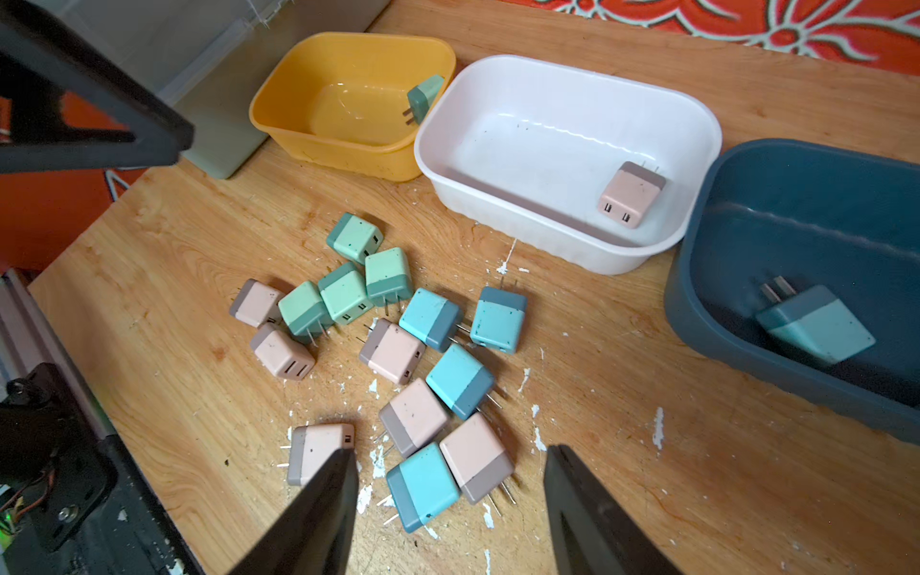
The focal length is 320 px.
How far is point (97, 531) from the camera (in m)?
0.300
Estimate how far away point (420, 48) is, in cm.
39.3
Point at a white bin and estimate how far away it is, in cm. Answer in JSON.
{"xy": [532, 130], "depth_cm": 37.7}
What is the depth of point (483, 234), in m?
0.341
